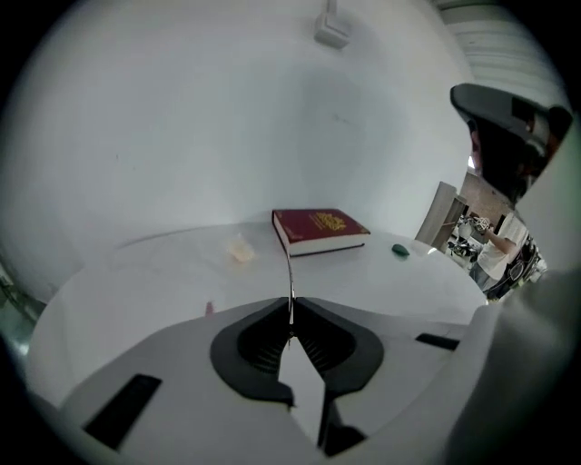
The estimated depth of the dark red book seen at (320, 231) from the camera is 30 cm.
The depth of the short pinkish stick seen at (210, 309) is 17 cm.
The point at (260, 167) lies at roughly 31 cm from the camera.
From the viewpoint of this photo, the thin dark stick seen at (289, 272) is 25 cm away.
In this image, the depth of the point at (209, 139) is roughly 24 cm.
